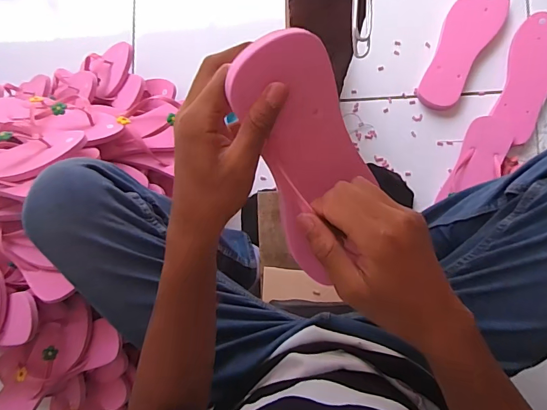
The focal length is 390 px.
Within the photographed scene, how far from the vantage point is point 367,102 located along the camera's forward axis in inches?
30.35

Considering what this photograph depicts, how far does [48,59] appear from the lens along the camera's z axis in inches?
40.66

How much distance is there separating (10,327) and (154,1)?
0.720 m

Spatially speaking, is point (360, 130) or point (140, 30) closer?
point (360, 130)

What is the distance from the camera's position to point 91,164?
40.9 centimetres

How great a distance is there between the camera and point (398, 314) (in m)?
0.275

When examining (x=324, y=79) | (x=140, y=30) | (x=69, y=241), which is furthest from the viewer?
(x=140, y=30)

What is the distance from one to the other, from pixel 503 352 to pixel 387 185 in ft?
1.247

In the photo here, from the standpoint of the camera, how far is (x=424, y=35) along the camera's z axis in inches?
30.06

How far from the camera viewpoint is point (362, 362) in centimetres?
44.3

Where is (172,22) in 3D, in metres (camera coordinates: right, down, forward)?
(-0.240, -0.433, 0.899)

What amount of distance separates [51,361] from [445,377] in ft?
1.900

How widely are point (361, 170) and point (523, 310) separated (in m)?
0.222

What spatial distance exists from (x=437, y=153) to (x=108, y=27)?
3.523 feet

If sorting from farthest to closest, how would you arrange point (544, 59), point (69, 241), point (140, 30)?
point (140, 30), point (544, 59), point (69, 241)

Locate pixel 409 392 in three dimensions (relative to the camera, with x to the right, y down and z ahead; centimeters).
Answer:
(14.7, 20.4, 44.5)

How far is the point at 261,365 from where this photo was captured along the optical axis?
0.477 m

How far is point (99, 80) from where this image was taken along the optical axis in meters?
0.717

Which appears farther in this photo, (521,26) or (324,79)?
(521,26)

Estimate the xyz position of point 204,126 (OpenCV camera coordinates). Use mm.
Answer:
(-47, -53, 261)

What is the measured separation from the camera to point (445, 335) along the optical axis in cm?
28.3

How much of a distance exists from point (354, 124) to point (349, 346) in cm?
44.5

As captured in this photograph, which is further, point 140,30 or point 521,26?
point 140,30
